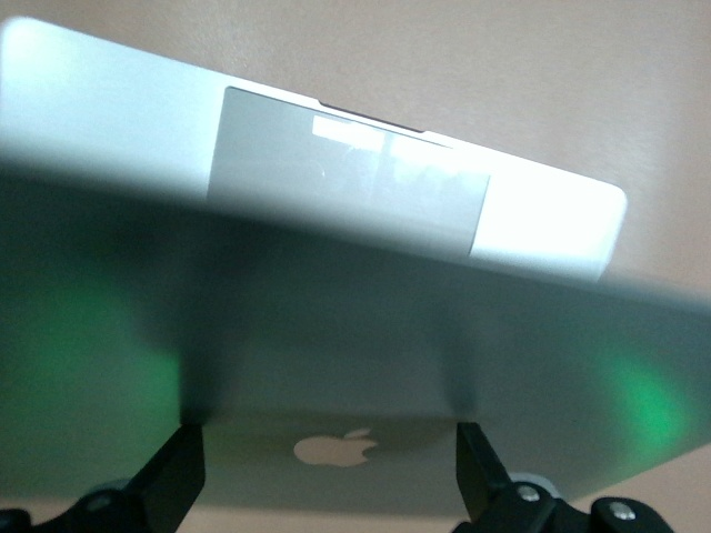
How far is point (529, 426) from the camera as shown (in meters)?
0.154

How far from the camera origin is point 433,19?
0.200 meters

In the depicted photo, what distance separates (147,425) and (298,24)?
172 millimetres

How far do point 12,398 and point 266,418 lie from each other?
0.239ft

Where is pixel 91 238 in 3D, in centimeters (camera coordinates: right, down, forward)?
(-5.0, -0.6, 7.9)

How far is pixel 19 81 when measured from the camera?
0.543 feet

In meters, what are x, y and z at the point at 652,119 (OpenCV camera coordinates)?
(0.161, -0.084, 0.234)

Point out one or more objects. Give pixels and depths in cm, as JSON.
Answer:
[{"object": "lid", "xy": [356, 333], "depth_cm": 10.6}, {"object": "apple logo", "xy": [330, 448], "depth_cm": 16.2}]

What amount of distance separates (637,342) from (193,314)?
0.112 meters

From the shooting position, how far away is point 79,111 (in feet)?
0.564

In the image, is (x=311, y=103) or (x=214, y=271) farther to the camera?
(x=311, y=103)

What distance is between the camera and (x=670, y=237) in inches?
9.91

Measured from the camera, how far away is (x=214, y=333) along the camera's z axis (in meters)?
0.104

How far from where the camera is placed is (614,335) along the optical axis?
11.0 cm

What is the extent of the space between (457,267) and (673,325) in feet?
0.207

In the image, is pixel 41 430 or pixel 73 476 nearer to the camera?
pixel 41 430

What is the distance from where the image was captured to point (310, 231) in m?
0.081

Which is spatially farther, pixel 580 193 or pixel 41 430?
pixel 580 193
